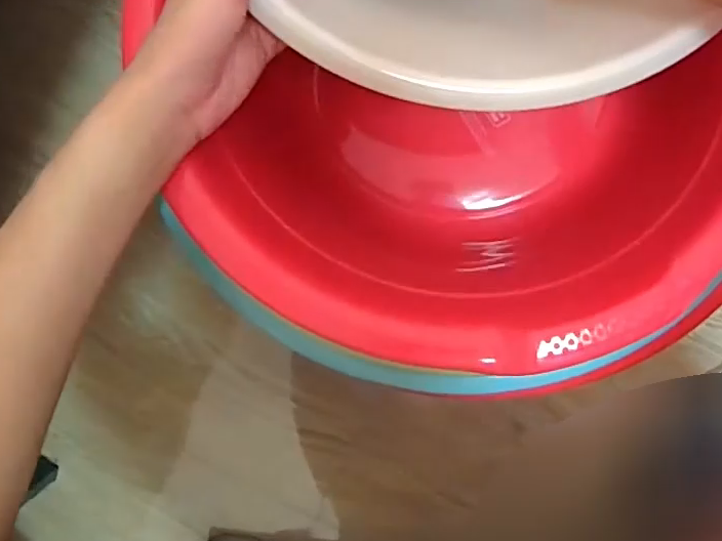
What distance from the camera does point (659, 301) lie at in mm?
318

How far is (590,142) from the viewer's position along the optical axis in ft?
1.51

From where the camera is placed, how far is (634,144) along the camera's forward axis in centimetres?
44.0

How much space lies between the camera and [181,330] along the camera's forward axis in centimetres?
70.1

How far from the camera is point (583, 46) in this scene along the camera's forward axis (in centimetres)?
36.1

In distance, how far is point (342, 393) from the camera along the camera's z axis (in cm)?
69.0

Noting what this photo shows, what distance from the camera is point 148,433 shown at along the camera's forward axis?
687mm

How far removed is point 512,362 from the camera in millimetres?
324

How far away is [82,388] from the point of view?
0.70 metres
